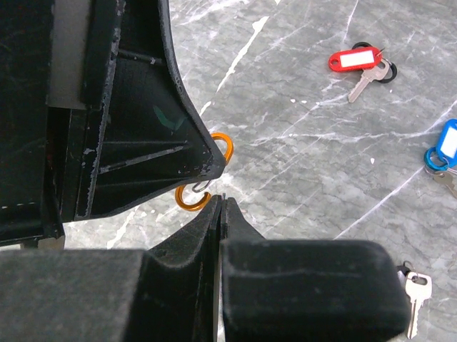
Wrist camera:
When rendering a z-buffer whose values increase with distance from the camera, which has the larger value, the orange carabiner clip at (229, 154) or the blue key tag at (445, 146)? the blue key tag
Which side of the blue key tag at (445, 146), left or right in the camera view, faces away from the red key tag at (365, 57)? right
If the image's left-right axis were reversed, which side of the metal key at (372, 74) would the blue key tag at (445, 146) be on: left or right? left
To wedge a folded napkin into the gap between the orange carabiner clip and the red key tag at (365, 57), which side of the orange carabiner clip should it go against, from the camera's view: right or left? right
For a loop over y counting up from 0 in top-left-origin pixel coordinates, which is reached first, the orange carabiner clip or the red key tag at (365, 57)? the red key tag
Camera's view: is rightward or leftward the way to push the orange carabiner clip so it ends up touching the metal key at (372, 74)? rightward
